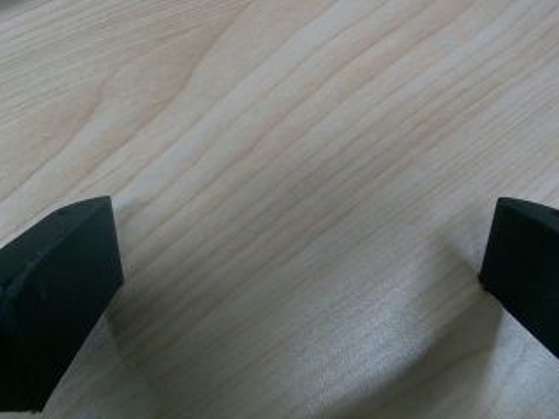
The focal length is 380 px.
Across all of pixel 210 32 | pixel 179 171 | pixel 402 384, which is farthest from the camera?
pixel 210 32

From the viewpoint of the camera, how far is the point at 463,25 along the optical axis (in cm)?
14.5

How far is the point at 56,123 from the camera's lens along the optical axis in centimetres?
12.0

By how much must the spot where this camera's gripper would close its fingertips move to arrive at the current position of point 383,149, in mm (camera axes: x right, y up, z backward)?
(26, 26, -6)

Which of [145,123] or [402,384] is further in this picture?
[145,123]

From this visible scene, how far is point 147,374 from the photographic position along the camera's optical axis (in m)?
0.09

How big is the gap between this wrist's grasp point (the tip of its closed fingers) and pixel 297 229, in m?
0.007

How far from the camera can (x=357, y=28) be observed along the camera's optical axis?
0.14 m

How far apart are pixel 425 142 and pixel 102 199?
0.10 m

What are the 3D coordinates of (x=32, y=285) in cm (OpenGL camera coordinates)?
(-3.9, -1.2, -5.9)

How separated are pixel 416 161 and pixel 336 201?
3.0 cm

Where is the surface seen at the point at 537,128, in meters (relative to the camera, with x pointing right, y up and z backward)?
(0.084, 0.027, -0.126)

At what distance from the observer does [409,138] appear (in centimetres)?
12.2

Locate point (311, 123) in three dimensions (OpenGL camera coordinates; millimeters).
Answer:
(10, 28, -123)

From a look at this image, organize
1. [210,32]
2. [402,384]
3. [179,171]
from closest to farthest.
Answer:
[402,384]
[179,171]
[210,32]

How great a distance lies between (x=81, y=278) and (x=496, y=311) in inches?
3.91

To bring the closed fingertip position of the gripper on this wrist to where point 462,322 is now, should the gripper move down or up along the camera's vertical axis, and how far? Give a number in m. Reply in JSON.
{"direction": "down", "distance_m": 0.021}

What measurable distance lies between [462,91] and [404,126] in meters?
0.03

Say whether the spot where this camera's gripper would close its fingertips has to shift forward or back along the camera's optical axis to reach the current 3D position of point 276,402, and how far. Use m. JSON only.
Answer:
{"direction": "back", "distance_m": 0.025}

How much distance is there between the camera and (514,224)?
0.08 m

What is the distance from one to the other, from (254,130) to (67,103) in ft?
0.21

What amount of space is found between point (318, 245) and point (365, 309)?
0.02m

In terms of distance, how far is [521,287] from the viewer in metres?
0.08

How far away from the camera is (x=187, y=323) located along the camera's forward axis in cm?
9.6

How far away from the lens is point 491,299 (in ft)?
0.33

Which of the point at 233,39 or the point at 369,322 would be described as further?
the point at 233,39

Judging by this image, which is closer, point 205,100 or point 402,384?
point 402,384
